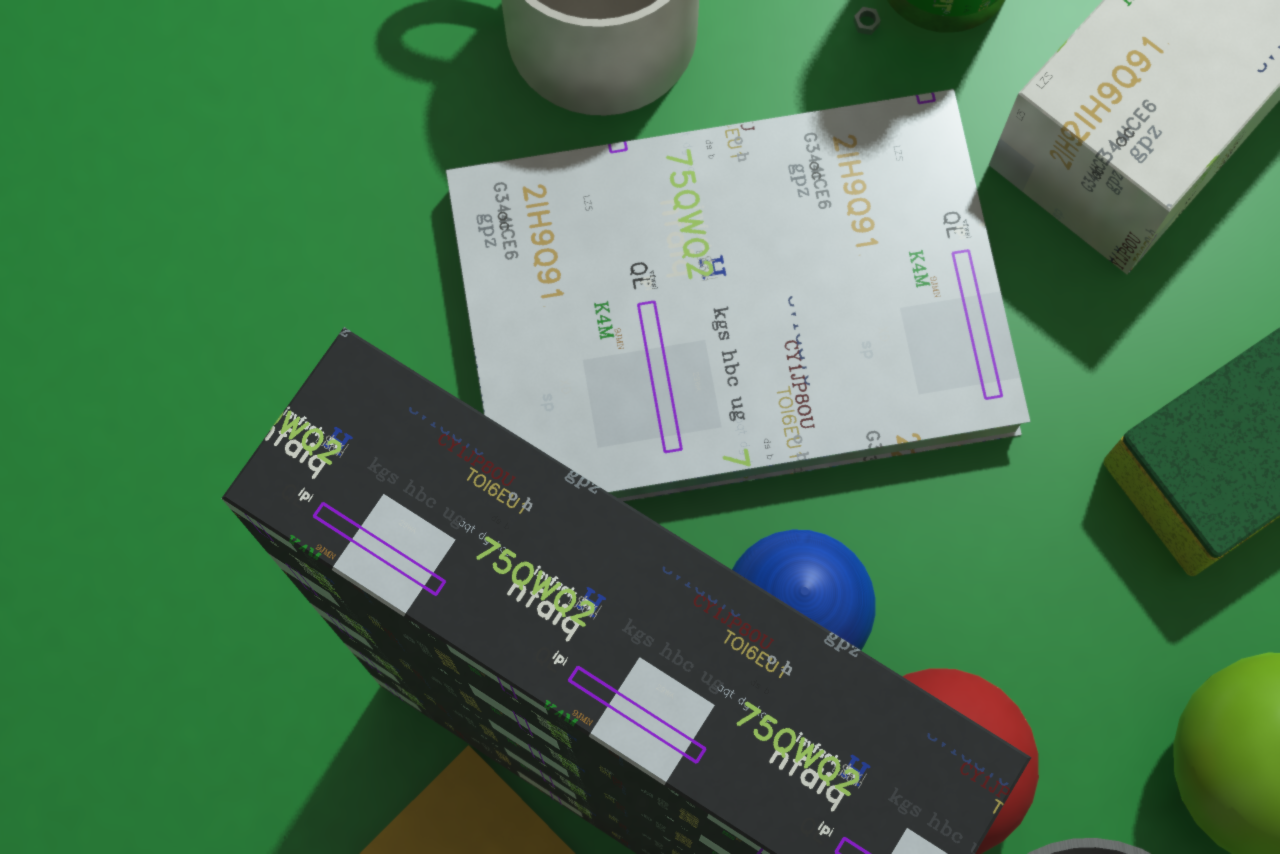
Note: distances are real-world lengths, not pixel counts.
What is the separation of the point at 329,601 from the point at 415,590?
95mm

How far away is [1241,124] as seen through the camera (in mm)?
773

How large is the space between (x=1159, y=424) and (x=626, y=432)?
20.1cm

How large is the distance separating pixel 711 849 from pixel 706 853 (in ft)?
0.074

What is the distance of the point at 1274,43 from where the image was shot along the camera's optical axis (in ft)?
2.566

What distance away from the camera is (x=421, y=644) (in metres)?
0.521

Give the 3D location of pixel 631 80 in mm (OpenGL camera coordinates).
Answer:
(-3, 139, -824)

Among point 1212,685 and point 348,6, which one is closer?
point 1212,685

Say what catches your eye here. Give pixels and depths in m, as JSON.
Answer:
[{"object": "box", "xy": [597, 637], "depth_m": 0.481}]

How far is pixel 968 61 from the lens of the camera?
0.858 meters

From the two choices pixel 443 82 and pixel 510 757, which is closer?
pixel 510 757

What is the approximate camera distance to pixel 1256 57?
2.561 feet

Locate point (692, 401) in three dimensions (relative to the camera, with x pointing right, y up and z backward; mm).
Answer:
(20, 10, -798)

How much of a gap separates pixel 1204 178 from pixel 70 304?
1.484ft

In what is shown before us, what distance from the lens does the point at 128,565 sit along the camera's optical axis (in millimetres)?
801

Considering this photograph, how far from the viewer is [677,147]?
826 millimetres

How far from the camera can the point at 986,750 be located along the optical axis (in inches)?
18.66

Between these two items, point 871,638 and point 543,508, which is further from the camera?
point 871,638
